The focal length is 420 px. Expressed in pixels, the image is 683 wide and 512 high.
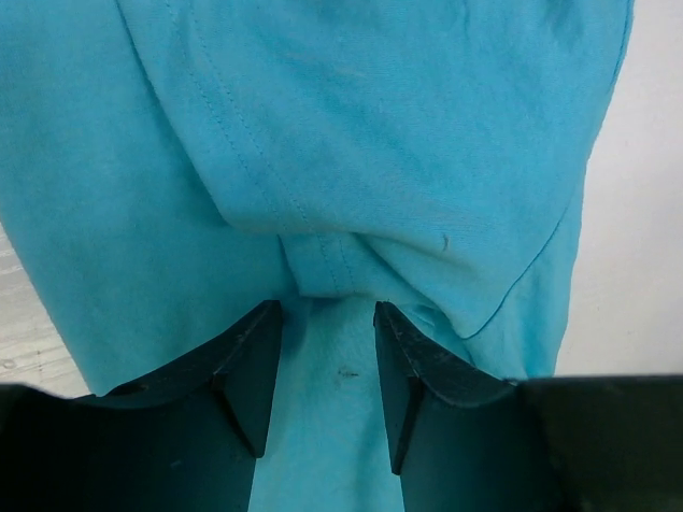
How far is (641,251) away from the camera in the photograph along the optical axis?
233mm

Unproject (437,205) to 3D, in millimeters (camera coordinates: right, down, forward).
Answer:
(33, -17, 143)

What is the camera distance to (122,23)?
11.5 cm

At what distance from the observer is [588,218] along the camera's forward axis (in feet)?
0.69

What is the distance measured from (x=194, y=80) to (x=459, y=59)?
8.6cm

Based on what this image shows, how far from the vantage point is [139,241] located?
0.447ft

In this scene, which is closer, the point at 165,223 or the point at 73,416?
the point at 73,416

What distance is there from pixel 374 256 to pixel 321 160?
0.144 feet

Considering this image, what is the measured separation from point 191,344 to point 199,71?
0.09 metres

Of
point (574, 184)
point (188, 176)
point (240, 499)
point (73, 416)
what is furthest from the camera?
point (574, 184)

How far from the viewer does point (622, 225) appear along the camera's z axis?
221mm

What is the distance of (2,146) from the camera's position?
114 mm

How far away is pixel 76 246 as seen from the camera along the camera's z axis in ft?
0.42

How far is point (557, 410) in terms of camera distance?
3.8 cm

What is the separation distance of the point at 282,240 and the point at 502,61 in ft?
0.32

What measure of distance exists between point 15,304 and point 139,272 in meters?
0.04

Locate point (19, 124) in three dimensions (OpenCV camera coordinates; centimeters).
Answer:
(-8.8, -3.6, 11.4)

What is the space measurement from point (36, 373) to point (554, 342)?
20.6 cm

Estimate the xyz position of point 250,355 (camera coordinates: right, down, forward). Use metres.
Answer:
(-0.025, 0.027, 0.113)

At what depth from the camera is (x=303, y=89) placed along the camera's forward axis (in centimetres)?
13.0

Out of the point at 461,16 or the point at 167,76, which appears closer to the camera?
the point at 167,76

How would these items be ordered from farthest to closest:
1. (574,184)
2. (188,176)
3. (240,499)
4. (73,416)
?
(574,184) → (188,176) → (240,499) → (73,416)

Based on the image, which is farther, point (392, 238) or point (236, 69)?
point (392, 238)
